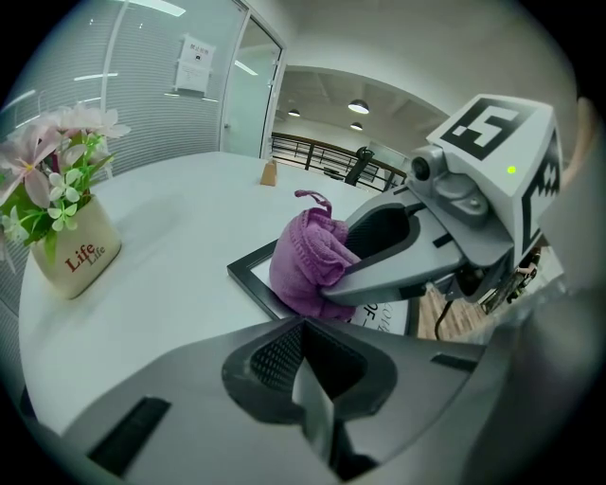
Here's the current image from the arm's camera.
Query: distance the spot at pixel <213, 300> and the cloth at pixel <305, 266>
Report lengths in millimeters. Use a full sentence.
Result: The real-world distance between the spot at pixel <213, 300> and the cloth at pixel <305, 266> is approximately 94 millimeters.
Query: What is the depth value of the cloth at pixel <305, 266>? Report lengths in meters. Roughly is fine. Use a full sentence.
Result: The estimated depth of the cloth at pixel <305, 266> from the camera is 0.10 meters.
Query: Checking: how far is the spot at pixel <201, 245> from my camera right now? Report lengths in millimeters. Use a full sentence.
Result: The estimated depth of the spot at pixel <201, 245> from the camera is 162 millimeters.
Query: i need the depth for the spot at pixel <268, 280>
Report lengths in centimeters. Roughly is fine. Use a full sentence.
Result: The distance between the lens and the spot at pixel <268, 280> is 14 centimeters.
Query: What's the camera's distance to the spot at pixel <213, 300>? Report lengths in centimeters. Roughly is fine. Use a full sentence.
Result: The spot at pixel <213, 300> is at a depth of 12 centimeters.
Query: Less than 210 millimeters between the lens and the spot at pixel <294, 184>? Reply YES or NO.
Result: NO
